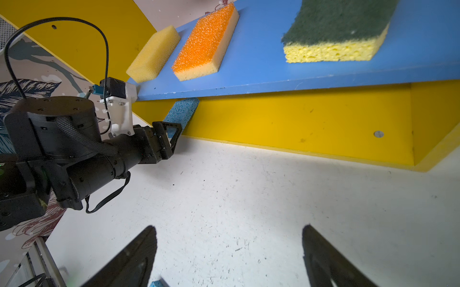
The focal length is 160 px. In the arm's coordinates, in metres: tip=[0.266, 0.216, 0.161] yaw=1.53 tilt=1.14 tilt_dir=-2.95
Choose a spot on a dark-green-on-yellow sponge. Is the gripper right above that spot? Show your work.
Dark-green-on-yellow sponge: at (337, 30)
Going straight down, the gripper lands at: (282, 252)
Offset right in the picture ≈ 0.093 m
Offset up in the picture ≈ 0.115 m
Picture right, in the arm's axes = (cos(yaw), sin(yaw)) = (cos(1.53), sin(1.53)) = (0.041, 0.999)
Picture up, in the arm's axes = (-sin(yaw), cos(yaw)) = (-0.999, 0.041)
Move = offset right × picture right + offset up × picture up = 0.093 × (0.041, 0.999) + 0.115 × (-0.999, 0.041) = (-0.111, 0.098) m
Target = tip + move = (0.266, 0.216) + (-0.111, 0.098) = (0.155, 0.314) m
Distance to move = √((-0.111)² + 0.098²) = 0.148 m
Lined up (within 0.02 m)? 0.148 ≥ 0.02, so no
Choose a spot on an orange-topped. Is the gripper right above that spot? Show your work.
Orange-topped: at (200, 57)
Going straight down, the gripper lands at: (282, 252)
Offset right in the picture ≈ -0.035 m
Offset up in the picture ≈ 0.185 m
Picture right, in the arm's axes = (cos(yaw), sin(yaw)) = (cos(1.53), sin(1.53)) = (0.041, 0.999)
Picture up, in the arm's axes = (-sin(yaw), cos(yaw)) = (-0.999, 0.041)
Move = offset right × picture right + offset up × picture up = -0.035 × (0.041, 0.999) + 0.185 × (-0.999, 0.041) = (-0.186, -0.027) m
Target = tip + move = (0.266, 0.216) + (-0.186, -0.027) = (0.080, 0.189) m
Distance to move = √((-0.186)² + (-0.027)²) = 0.188 m
Lined up (within 0.02 m)? 0.188 ≥ 0.02, so no
